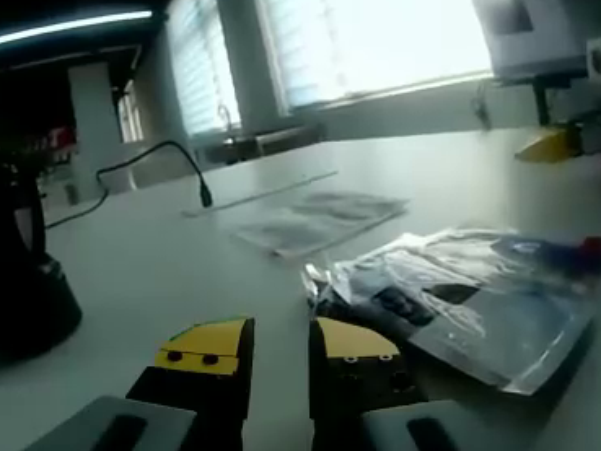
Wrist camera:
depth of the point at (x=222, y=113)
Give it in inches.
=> About 109.7 in.
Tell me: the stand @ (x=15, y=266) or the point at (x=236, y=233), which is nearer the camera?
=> The stand @ (x=15, y=266).
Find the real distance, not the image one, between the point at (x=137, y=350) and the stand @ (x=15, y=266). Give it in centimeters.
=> About 10.6 cm.
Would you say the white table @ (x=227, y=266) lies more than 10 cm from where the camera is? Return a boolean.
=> True
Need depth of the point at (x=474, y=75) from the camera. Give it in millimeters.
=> About 1162 mm.
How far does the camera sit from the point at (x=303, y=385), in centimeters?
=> About 15.0 cm.
